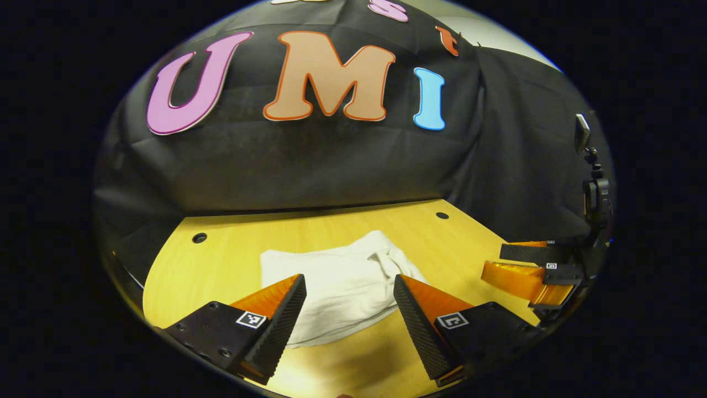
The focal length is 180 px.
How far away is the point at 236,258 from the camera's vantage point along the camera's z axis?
34.5cm

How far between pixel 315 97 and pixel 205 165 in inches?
12.94

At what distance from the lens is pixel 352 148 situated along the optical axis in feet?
1.505

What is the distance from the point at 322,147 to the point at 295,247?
296mm

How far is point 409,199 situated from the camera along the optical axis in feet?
2.136

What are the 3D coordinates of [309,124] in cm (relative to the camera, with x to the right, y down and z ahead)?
(-10.6, -21.1, 37.6)

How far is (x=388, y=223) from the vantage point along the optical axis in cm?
55.7

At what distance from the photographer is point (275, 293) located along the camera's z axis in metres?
0.103

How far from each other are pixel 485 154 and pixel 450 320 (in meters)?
0.842

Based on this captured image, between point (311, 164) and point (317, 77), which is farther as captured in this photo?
point (311, 164)

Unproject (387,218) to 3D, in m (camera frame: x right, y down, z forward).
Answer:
(0.112, 0.063, 0.579)

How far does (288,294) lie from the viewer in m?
0.103

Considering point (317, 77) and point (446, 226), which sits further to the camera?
point (446, 226)

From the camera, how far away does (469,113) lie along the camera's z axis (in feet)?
1.775

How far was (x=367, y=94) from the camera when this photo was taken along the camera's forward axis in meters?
0.386

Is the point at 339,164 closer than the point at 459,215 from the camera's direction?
Yes

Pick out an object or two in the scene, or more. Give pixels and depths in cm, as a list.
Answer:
- yellow wooden table [221,266]: 30.9 cm

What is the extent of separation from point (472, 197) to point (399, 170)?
1.502ft
